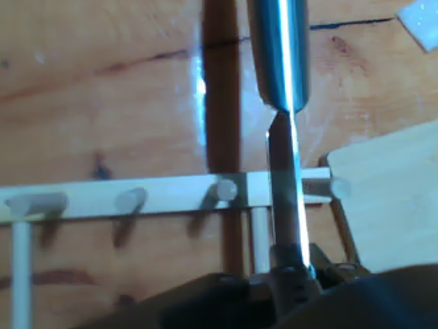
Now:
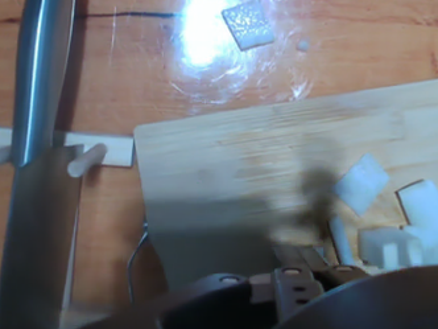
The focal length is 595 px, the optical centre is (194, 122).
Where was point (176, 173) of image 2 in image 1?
[386, 202]
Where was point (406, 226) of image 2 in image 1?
out of view
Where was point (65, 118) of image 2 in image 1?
[236, 158]
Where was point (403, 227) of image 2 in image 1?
out of view
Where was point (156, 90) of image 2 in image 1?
[336, 111]
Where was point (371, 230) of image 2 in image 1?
out of view
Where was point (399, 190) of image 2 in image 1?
out of view
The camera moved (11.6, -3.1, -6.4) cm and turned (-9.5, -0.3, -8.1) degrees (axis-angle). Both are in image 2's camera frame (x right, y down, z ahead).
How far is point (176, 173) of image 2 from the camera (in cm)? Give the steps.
Match in image 1: (386, 202)
Lens distortion: small
With the camera's turn undone = (386, 202) rotated by (9.5, 0.3, 8.1) degrees = (381, 129)
Shift in x = 381 - 176 = 205 px
Pixels from centre = 381 - 194 = 187 px
Depth = (focal length * move right - pixels from centre * move ahead) / shift = (595 * 11.6 - 187 * (-6.4)) / 205 = (6902 - (-1196.8)) / 205 = 8098.8 / 205 = 39.5 cm
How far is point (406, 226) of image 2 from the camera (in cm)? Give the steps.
Match in image 1: out of view, so can't triangulate
Depth: about 39.3 cm
